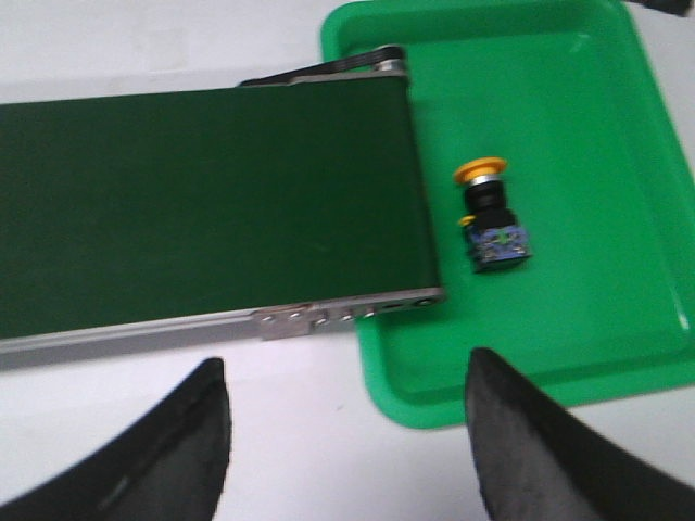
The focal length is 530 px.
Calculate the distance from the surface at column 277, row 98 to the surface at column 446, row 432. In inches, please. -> 9.5 inches
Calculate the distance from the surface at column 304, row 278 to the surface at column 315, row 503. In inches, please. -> 5.5 inches
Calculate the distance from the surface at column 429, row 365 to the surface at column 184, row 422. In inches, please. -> 11.6 inches
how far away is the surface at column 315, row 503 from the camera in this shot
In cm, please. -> 32.7 centimeters
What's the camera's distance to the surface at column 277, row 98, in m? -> 0.347 meters
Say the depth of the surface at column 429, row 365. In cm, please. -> 36.1 centimeters
